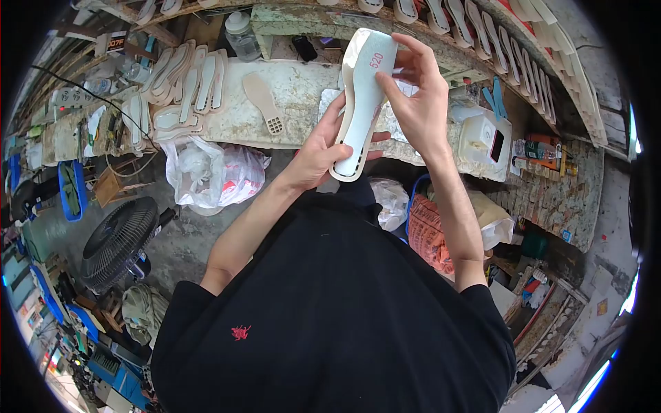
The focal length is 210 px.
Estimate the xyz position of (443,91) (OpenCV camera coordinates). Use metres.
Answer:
(0.139, -0.134, 0.188)

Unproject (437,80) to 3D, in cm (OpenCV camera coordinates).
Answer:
(12.8, -14.2, 17.9)

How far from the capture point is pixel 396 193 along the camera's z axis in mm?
1396

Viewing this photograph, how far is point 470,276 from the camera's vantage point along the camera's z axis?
29.2 cm

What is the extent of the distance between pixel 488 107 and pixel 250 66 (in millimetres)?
1048

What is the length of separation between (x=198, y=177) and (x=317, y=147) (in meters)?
0.65

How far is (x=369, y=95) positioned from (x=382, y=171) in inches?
49.43

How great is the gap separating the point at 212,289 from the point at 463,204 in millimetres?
415

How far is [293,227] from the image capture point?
338 mm

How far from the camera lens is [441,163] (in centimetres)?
23.9

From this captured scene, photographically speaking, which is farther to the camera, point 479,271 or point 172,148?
point 172,148

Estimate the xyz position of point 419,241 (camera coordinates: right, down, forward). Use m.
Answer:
(0.640, 0.223, 1.292)

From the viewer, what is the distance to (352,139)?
293mm

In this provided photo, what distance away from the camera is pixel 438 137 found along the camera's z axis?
0.724 feet

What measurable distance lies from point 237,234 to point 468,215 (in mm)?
384

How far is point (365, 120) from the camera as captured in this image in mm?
280

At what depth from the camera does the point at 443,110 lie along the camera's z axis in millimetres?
203

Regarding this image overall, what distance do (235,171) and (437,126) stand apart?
0.90m

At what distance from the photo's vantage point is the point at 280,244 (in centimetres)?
30.2
